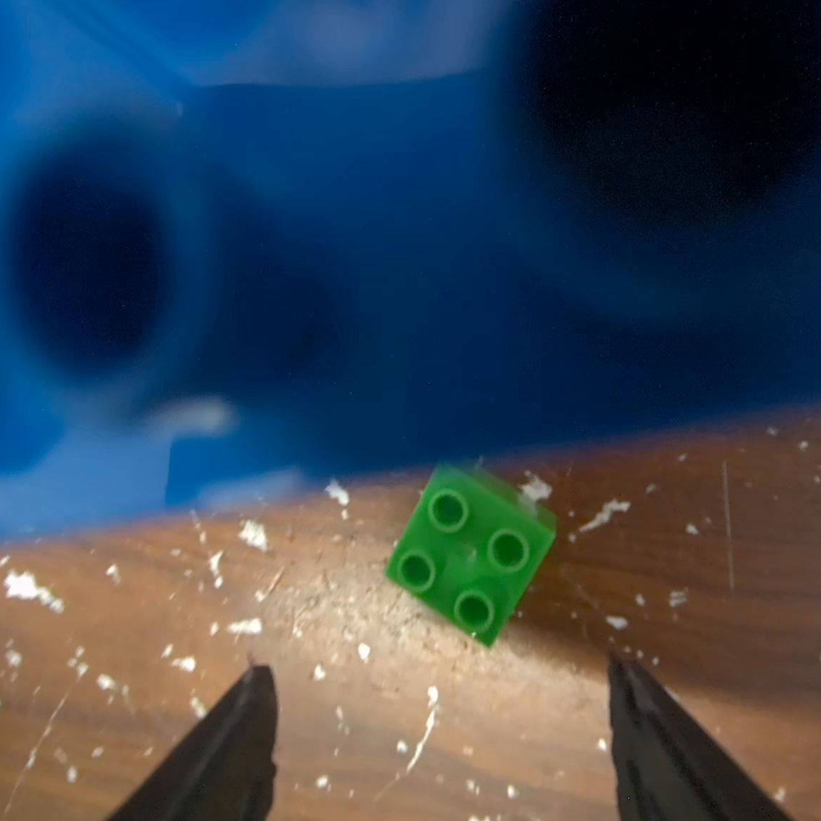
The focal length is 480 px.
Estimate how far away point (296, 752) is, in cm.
15.3
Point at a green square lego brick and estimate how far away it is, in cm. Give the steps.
Pixel: (478, 536)
Edges: (411, 515), (529, 583)
Size in the image = √((529 − 411)² + (583 − 515)²) = 136 px
Actual size ≈ 3.2 cm
Distance from the camera = focal length × actual size ÷ size in the image = 480 × 3.2 ÷ 136 = 11.3 cm
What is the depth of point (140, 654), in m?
0.17
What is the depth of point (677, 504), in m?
0.12
